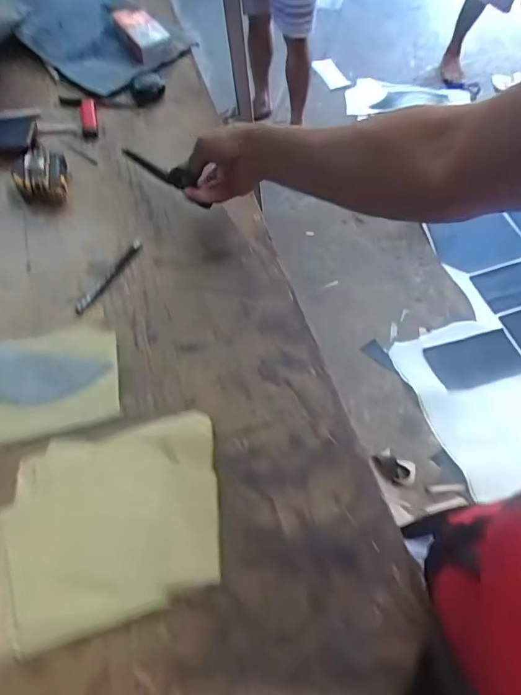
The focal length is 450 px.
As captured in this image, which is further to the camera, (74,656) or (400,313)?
(400,313)

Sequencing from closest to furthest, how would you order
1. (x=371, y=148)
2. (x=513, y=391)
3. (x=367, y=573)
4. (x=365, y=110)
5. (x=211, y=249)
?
1. (x=371, y=148)
2. (x=367, y=573)
3. (x=211, y=249)
4. (x=513, y=391)
5. (x=365, y=110)

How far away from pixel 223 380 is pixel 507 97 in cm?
37.8

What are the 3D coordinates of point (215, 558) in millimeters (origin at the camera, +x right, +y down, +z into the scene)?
(-43, 204, 438)

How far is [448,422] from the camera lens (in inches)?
56.57

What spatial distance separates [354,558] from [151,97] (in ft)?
2.644

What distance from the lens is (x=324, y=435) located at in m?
0.516

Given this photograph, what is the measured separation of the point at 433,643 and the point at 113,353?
0.443 meters

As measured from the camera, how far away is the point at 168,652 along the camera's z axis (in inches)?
15.93

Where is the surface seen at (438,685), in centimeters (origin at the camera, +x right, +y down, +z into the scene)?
(15.1, 28.7, 38.5)

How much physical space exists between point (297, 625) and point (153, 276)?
44.1cm

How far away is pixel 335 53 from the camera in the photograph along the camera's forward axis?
242.6 centimetres

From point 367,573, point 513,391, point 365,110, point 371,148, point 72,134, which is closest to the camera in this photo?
point 371,148

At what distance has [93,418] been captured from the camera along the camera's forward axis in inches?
20.04

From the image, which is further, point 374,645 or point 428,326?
point 428,326

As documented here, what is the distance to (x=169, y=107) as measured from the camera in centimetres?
80.6

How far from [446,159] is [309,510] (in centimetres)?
34.7

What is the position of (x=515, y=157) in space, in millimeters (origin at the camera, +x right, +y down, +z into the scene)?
(161, -120, 286)

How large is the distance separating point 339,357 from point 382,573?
45.12 inches

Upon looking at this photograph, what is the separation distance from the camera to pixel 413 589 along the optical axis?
0.441m

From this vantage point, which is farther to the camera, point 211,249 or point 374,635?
point 211,249

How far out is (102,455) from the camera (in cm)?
48.7

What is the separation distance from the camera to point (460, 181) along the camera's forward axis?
31.8cm
